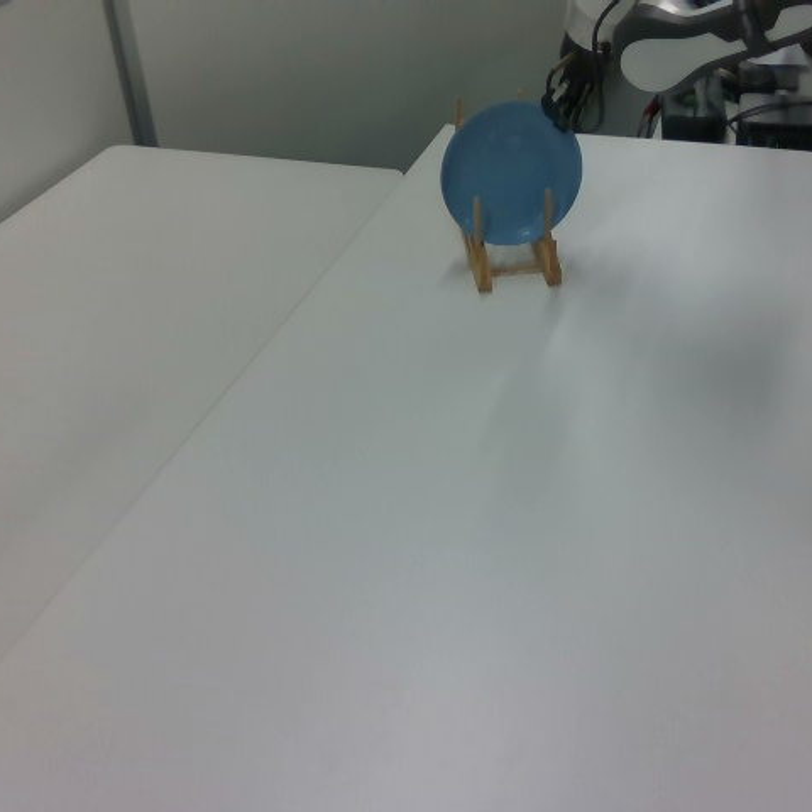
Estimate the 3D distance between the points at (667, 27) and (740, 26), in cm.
7.4
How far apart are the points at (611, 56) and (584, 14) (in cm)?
7.7
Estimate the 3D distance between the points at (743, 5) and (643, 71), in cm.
12.1
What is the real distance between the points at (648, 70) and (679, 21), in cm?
5.7
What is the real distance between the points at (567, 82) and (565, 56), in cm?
3.6
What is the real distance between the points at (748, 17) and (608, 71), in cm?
28.0
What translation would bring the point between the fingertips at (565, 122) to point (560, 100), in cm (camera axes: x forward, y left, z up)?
-9.8, 2.4, 0.1
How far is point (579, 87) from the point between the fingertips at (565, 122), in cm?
10.4
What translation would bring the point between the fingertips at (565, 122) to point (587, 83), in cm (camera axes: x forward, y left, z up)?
-10.6, -0.9, 2.0
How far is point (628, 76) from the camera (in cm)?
111.6
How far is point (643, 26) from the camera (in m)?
1.071
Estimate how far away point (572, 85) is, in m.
1.295
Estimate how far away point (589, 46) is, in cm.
122.2
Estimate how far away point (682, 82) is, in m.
1.093
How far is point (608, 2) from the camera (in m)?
1.159
